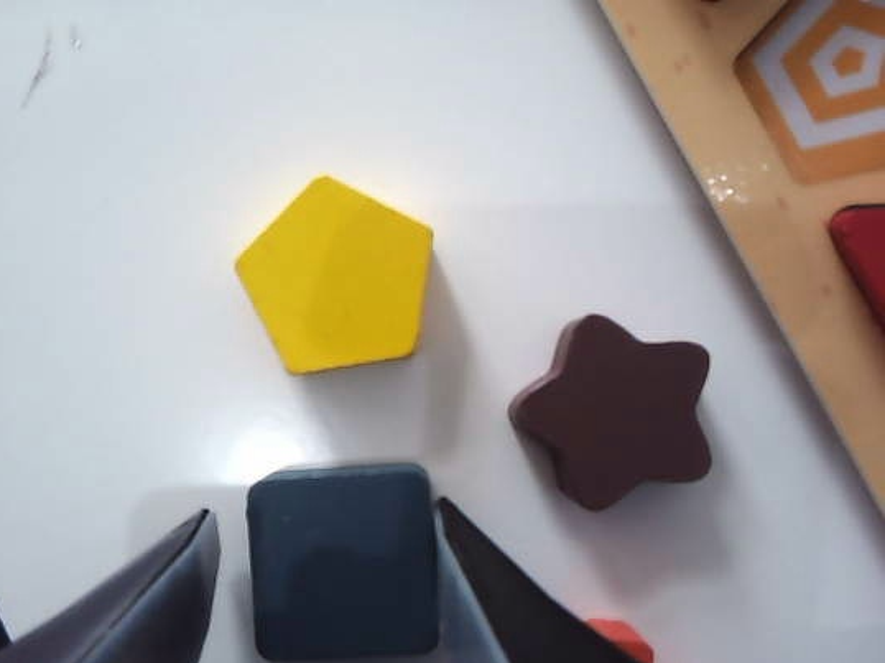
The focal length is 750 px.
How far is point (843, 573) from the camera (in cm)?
13.6
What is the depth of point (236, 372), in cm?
14.9
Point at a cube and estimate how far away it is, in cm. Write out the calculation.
Location: (338, 560)
Edge pixels: (338, 468), (348, 659)
Size in pixels = sqrt((348 - 338)**2 + (659 - 468)**2) = 191 px
Actual size ~ 3.3 cm
Distance from the camera = focal length * actual size / size in pixels = 750 * 3.3 / 191 = 13.0 cm
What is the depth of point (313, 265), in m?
0.134
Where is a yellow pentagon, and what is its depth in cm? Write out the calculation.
Location: (334, 275)
Edge pixels: (274, 217), (413, 351)
Size in pixels = sqrt((413 - 274)**2 + (351 - 217)**2) = 193 px
Actual size ~ 3.4 cm
Distance from the camera = focal length * actual size / size in pixels = 750 * 3.4 / 193 = 13.2 cm
